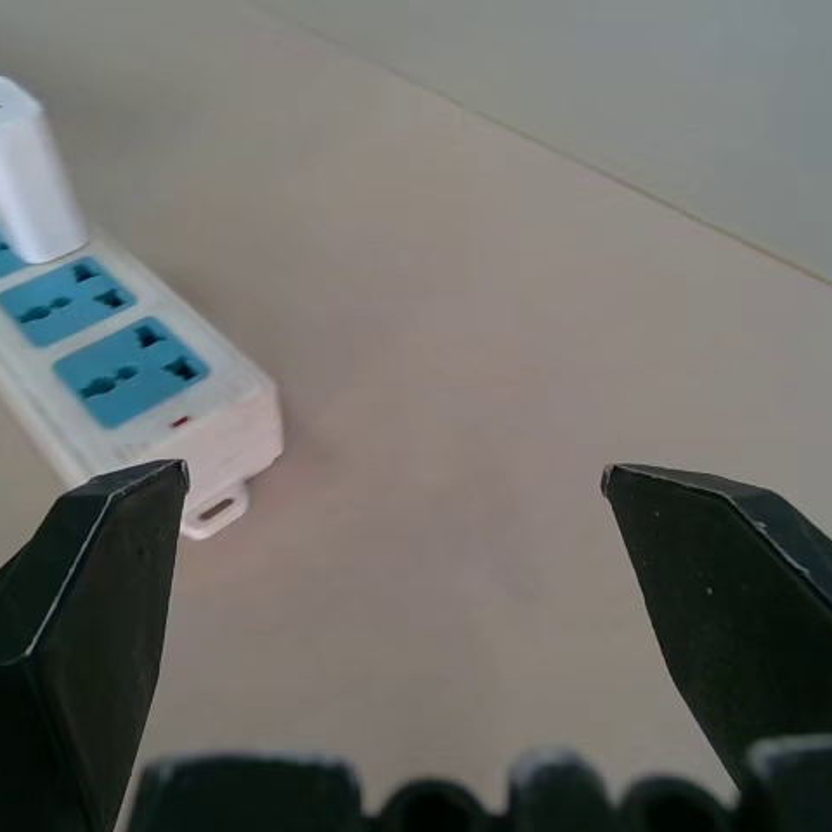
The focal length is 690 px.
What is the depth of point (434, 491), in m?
0.219
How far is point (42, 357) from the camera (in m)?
0.200
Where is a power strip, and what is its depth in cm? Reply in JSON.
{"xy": [108, 368], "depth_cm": 19.7}
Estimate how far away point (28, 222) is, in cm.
21.9
